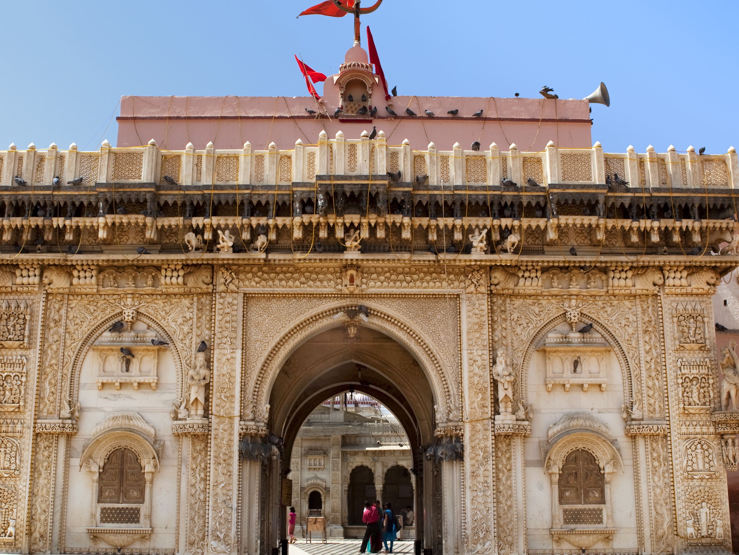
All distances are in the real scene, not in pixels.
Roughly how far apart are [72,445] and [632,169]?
29.0 feet

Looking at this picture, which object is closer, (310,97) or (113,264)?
(113,264)

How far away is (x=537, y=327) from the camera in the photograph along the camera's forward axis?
11.4 metres

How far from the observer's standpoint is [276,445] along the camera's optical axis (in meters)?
12.7

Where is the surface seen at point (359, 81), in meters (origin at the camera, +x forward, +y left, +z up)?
(13.74, 0.18, 3.31)

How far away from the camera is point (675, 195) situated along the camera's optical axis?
11533 millimetres

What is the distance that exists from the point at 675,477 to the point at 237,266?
6.77 metres

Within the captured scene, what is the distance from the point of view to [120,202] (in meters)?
11.4

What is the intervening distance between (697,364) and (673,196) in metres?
2.41

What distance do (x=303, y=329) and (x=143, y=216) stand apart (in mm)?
2750

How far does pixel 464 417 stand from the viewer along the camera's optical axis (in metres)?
11.0

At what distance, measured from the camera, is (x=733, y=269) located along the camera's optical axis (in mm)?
12812

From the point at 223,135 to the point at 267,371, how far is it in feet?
14.2

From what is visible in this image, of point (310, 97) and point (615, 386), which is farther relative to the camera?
point (310, 97)

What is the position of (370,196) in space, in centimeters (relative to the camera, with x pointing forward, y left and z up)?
(1135, -2, 113)

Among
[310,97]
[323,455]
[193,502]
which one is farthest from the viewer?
[323,455]

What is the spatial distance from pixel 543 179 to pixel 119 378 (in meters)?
6.66

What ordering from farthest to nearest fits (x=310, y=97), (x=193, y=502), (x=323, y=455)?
(x=323, y=455) > (x=310, y=97) > (x=193, y=502)

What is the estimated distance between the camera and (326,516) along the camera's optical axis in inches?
1106

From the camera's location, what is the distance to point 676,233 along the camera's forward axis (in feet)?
38.0

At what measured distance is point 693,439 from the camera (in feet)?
36.3

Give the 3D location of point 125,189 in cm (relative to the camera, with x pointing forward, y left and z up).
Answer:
(1125, 342, 123)

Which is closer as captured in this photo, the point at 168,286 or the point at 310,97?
the point at 168,286
